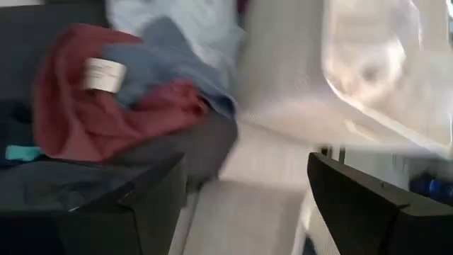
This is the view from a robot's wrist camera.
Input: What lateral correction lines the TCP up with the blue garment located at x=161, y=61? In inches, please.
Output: Something like 3.6 in left.
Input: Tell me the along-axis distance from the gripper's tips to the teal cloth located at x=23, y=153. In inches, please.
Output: Estimated 4.4 in.
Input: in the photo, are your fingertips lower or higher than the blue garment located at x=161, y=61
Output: The fingertips are lower in the photo.
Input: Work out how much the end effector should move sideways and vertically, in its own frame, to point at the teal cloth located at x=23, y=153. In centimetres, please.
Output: The alignment correction needed for the teal cloth located at x=23, y=153 in the end effector's frame is 22.1 cm left and 5.1 cm down.
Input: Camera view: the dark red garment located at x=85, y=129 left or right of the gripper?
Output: It's left for the dark red garment located at x=85, y=129.
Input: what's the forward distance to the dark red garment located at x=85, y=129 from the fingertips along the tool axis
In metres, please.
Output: About 0.107 m.
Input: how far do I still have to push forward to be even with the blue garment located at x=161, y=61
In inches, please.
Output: Approx. 7.7 in.
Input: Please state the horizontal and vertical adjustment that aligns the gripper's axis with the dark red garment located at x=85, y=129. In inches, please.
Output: The in-plane displacement from the gripper axis to the dark red garment located at x=85, y=129 amounts to 5.7 in left and 0.9 in down.
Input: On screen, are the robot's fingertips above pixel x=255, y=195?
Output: Yes.
